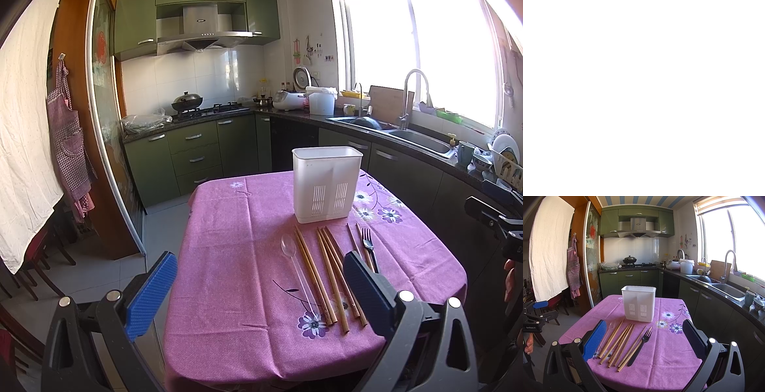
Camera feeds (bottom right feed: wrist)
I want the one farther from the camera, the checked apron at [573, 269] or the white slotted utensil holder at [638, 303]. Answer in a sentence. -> Of the checked apron at [573, 269] and the white slotted utensil holder at [638, 303], the more distant from the viewpoint is the checked apron.
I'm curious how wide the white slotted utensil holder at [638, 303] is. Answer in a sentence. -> To fit around the white slotted utensil holder at [638, 303], the fingers should spread 138 millimetres.
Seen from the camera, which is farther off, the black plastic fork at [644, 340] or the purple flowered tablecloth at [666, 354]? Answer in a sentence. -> Out of the black plastic fork at [644, 340] and the purple flowered tablecloth at [666, 354], the one further from the camera is the black plastic fork.
